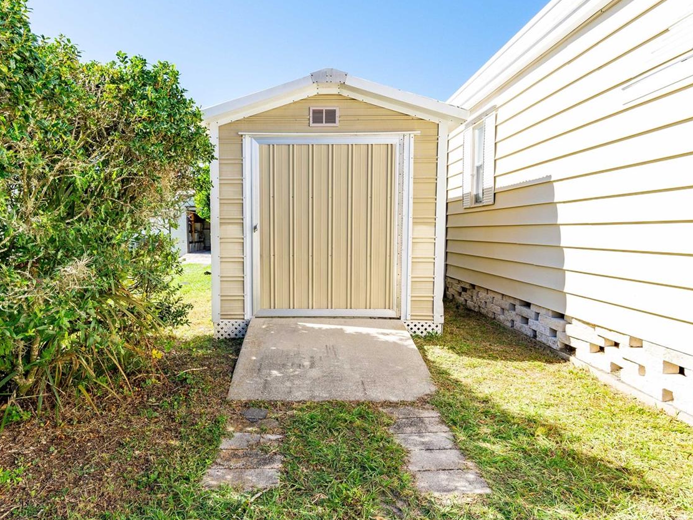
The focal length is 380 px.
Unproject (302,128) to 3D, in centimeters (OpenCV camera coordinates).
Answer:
(-53, -150, 429)

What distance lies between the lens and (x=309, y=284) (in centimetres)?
445

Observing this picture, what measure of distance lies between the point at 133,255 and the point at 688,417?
156 inches

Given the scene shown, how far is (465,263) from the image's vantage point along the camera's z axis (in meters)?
6.41

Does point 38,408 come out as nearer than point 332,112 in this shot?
Yes

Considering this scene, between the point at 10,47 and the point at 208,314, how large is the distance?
13.9ft

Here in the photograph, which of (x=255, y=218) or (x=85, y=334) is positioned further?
(x=255, y=218)

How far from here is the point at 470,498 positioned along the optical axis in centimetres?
188

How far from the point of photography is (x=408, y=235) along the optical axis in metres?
4.52

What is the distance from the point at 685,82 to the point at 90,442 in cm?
447

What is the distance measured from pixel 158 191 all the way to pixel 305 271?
2.07 meters

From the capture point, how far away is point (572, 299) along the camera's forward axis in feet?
13.0

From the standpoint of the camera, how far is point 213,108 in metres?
3.93

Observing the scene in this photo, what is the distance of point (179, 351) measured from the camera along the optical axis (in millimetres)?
3714

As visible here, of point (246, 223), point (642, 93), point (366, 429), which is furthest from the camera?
point (246, 223)

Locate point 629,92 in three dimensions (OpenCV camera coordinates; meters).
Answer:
(2.18, -1.31, 3.25)

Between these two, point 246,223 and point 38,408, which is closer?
point 38,408

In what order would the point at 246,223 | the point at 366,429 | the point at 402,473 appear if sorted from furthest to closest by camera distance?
the point at 246,223, the point at 366,429, the point at 402,473

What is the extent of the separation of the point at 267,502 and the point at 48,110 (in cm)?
245

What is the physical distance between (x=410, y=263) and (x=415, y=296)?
42cm

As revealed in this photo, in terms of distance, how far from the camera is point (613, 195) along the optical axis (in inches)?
135

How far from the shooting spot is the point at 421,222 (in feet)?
14.9

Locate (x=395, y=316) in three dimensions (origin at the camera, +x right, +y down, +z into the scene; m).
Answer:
(0.55, 0.68, 4.59)
